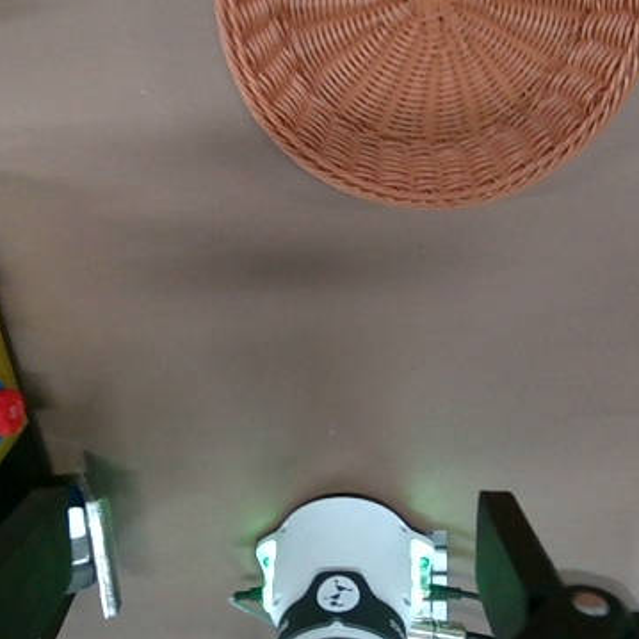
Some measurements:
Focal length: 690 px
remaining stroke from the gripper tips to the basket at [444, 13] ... 37 centimetres
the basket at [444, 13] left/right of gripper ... Right
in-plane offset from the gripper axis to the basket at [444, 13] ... Right 10 centimetres / up 19 centimetres
